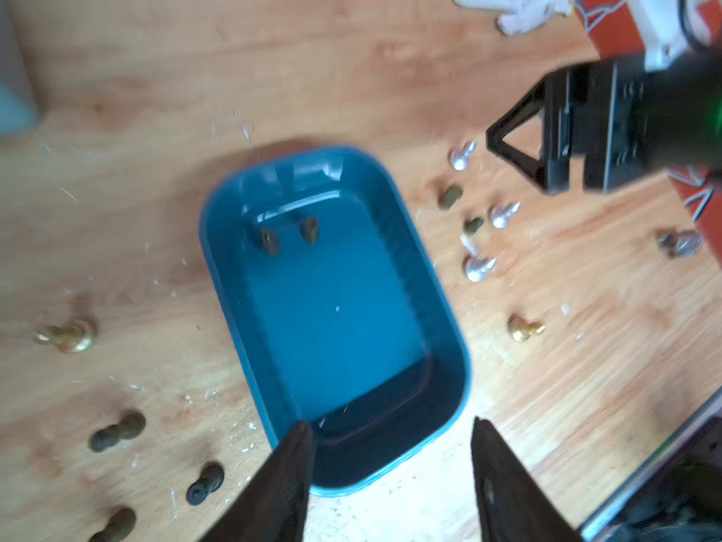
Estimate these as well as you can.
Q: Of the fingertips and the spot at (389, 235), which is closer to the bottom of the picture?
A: The fingertips
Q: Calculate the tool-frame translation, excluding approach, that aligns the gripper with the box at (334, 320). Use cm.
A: Left: 5.2 cm, down: 9.2 cm
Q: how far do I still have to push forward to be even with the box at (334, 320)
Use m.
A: 0.178 m
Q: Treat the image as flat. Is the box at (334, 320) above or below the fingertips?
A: Above
